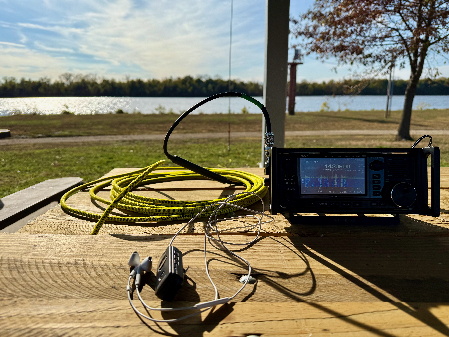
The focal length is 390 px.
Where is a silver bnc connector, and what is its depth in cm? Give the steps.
Pixel: (267, 148)
Edges: (266, 174), (269, 132)
Size in pixels = √((269 - 266)² + (174 - 132)²) = 42 px
True size ≈ 6.5 cm
Depth = focal length × true size / size in pixels = 390 × 6.5 / 42 = 60.4 cm
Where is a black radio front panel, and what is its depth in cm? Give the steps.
Pixel: (352, 181)
Edges: (270, 179), (438, 181)
Size in pixels = √((438 - 270)² + (181 - 179)²) = 168 px
True size ≈ 22.2 cm
Depth = focal length × true size / size in pixels = 390 × 22.2 / 168 = 51.5 cm
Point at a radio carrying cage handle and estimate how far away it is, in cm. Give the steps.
Pixel: (433, 179)
Edges: (432, 146), (435, 215)
Size in pixels = √((435 - 432)² + (215 - 146)²) = 69 px
True size ≈ 8.7 cm
Depth = focal length × true size / size in pixels = 390 × 8.7 / 69 = 49.2 cm
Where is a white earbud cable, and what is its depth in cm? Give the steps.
Pixel: (223, 244)
Edges: (153, 321), (261, 198)
Size in pixels = √((261 - 153)² + (321 - 198)²) = 164 px
True size ≈ 22.1 cm
Depth = focal length × true size / size in pixels = 390 × 22.1 / 164 = 52.6 cm
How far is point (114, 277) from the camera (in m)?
0.425
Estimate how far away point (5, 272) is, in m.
0.435
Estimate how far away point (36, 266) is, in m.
0.446
